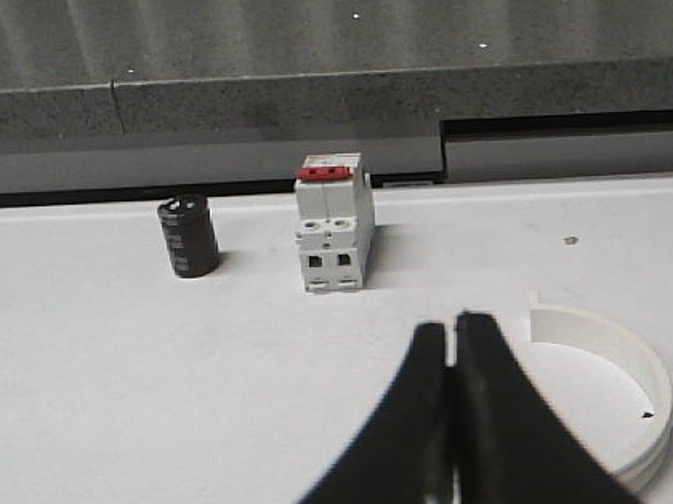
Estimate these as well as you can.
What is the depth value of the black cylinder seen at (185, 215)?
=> About 48.8 cm.
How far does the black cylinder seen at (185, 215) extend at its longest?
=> About 5.2 cm.
